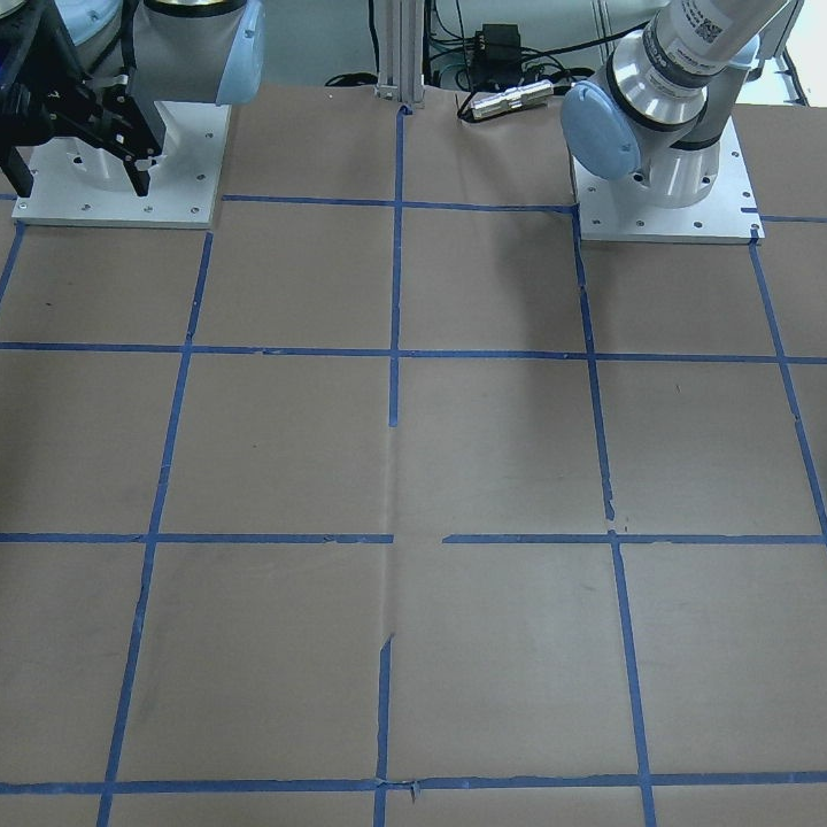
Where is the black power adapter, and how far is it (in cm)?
(501, 43), 227.3 cm
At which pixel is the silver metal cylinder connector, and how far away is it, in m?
(533, 94), 1.194 m
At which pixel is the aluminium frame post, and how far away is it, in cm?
(400, 22), 108.5 cm
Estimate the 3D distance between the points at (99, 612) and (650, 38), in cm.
80.2
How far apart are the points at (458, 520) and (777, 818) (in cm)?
41.1
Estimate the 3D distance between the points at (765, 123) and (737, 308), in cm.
36.8
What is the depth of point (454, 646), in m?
0.799
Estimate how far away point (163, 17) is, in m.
0.884
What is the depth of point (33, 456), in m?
0.880
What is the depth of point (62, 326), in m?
0.966
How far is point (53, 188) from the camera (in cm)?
105.8
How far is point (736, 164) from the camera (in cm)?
114.5
